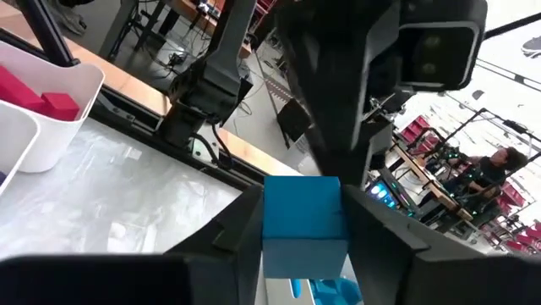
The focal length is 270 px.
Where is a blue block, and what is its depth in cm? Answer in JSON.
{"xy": [302, 214], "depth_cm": 9.7}
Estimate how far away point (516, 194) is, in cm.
361.5
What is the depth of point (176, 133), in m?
0.433
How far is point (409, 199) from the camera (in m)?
2.918
